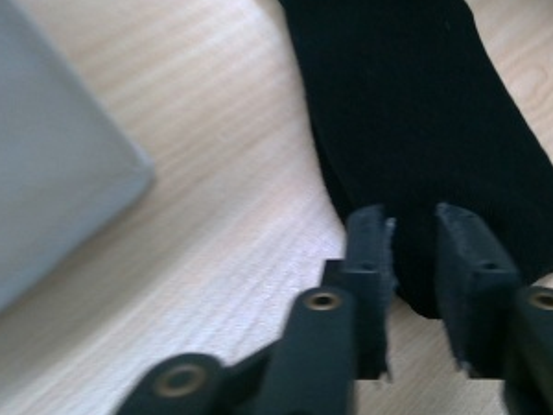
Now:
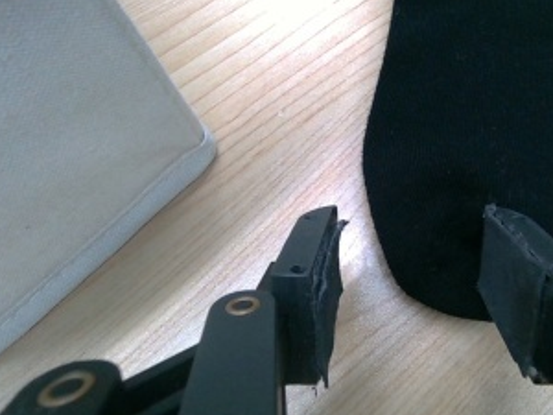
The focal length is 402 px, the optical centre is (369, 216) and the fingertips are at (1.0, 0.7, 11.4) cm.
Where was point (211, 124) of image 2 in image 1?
[149, 148]
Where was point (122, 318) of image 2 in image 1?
[43, 352]
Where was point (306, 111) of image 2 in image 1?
[249, 137]
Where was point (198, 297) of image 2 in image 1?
[129, 328]
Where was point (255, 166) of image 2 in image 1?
[195, 191]
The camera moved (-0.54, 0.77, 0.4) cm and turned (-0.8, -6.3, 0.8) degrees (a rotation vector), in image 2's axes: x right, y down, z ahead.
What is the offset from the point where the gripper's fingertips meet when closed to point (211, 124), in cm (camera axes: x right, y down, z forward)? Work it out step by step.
Same point in image 1: (149, 148)
Lens distortion: small
Without the rotation = (149, 148) rotated by (0.8, 6.3, -0.8) degrees = (202, 148)
Parallax in y = 148 − 124 = 24 px
Pixels from centre = 148 − 216 = -68 px
Depth = (focal length × move down − pixels from centre × move ahead) / parallax = (402 × 0.77 − (-68) × 0.4) / 24 = (309.54 − (-27.2)) / 24 = 336.74 / 24 = 14.0 cm
Right of the camera = (x − centre x) × depth / focal length = (211 − 369) × 14.0 / 402 = -5.5 cm
Down from the camera = (y − centre y) × depth / focal length = (124 − 216) × 14.0 / 402 = -3.2 cm
Offset = (right, down, depth) − fingertips = (-5.5, -3.2, 14.0) − (1.0, 0.7, 11.4) = (-6.5, -3.9, 2.6) cm
Would closing now pinch that exact spot? no
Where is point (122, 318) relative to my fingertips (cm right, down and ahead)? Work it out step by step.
Same point in image 1: (43, 352)
Lens distortion: small
Without the rotation = (43, 352) rotated by (0.8, 6.3, -0.8) degrees = (113, 340)
Parallax in y = 340 − 318 = 22 px
Pixels from centre = 340 − 216 = 124 px
Depth = (focal length × move down − pixels from centre × move ahead) / parallax = (402 × 0.77 − 124 × 0.4) / 22 = (309.54 − 49.6) / 22 = 259.94 / 22 = 11.8 cm
Right of the camera = (x − centre x) × depth / focal length = (122 − 369) × 11.8 / 402 = -7.3 cm
Down from the camera = (y − centre y) × depth / focal length = (318 − 216) × 11.8 / 402 = 3.0 cm
Offset = (right, down, depth) − fingertips = (-7.3, 3.0, 11.8) − (1.0, 0.7, 11.4) = (-8.3, 2.3, 0.4) cm
Would closing now pinch that exact spot? no
